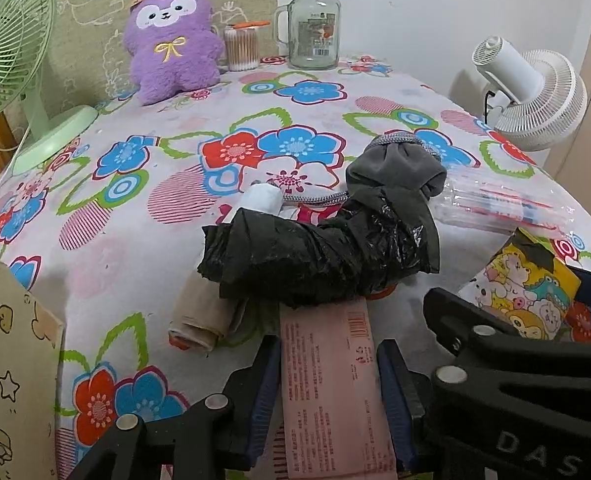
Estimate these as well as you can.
distance from the small white roll at pixel [260, 198] to the beige folded cloth at pixel [202, 318]? Answer in cm. Format: JSON
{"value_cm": 7}
Depth estimate for the purple plush toy at pixel [167, 40], please. Answer in cm. Format: JSON
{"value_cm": 33}
Find the distance between the purple plush toy at pixel [167, 40] and the flat pink paper-wrapped packet at pixel [336, 397]. Answer in cm. Format: JSON
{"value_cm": 45}
Quick sanity check: the flat pink paper-wrapped packet at pixel [336, 397] more than 5 centimeters out from the camera? Format: JSON
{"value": true}
Estimate the distance from the camera to the beige folded cloth at pixel [202, 318]. Answer in cm. Format: JSON
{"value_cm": 12}
How far from the camera would you say the small white roll at pixel [260, 198] is? Answer in cm. Format: JSON
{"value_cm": 17}
Where along the depth axis is pixel [251, 23], counting from the camera? Answer in cm. Format: JSON
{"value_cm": 37}
Which is closest to the camera between pixel [422, 447] and the white fan at pixel [530, 95]? Format: JSON
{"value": "pixel [422, 447]"}
